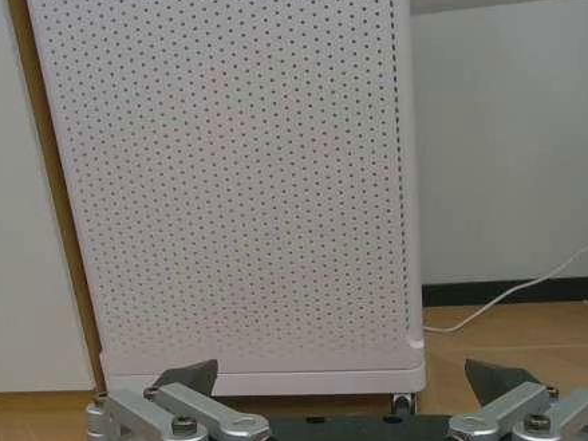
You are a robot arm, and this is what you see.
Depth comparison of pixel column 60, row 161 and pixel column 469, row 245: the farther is pixel column 469, row 245.
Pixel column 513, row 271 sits 125.8 centimeters from the camera.
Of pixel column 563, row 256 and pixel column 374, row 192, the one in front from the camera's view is pixel column 374, row 192.
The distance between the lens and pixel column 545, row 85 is 115.0 centimeters.
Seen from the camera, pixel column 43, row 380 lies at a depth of 92.4 centimeters.
